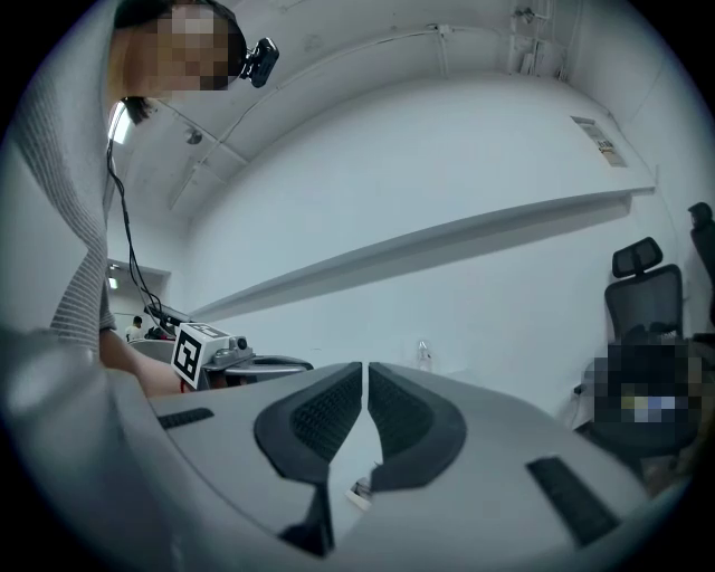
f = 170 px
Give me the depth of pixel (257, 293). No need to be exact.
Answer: 1.25 metres
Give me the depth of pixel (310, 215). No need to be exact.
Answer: 0.98 metres
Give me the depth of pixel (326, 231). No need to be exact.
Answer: 0.92 metres
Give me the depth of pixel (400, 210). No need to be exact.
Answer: 0.79 metres
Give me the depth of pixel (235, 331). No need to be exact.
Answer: 1.34 metres
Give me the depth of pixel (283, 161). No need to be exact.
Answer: 1.20 metres
